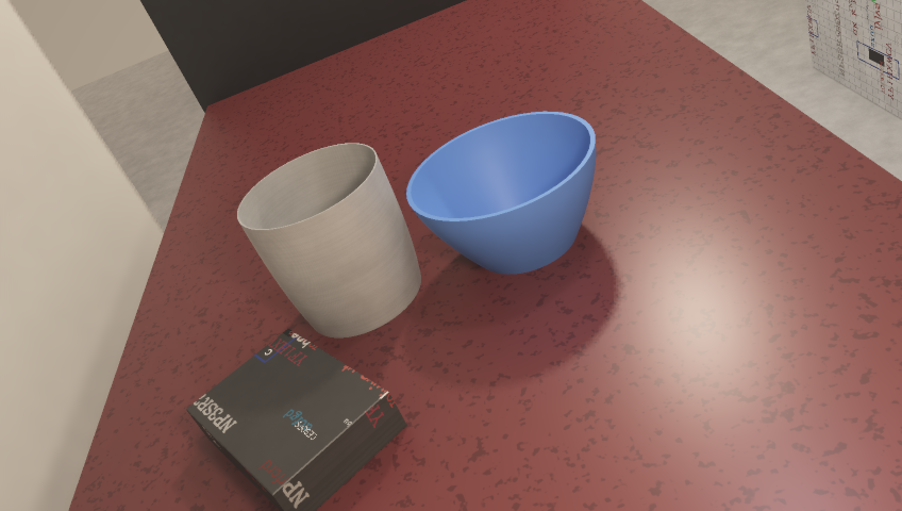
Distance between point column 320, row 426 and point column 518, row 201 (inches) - 12.9 inches
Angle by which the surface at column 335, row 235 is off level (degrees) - 89 deg
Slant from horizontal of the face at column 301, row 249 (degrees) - 89 deg
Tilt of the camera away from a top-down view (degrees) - 58 deg
